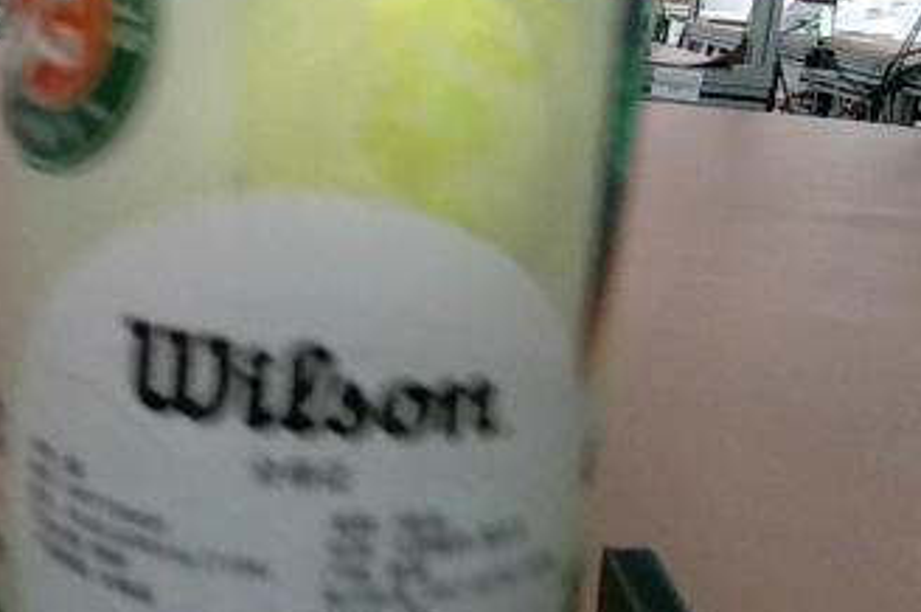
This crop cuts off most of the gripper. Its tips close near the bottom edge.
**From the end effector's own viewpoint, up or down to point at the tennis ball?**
Up

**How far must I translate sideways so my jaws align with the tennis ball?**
1.6 centimeters right

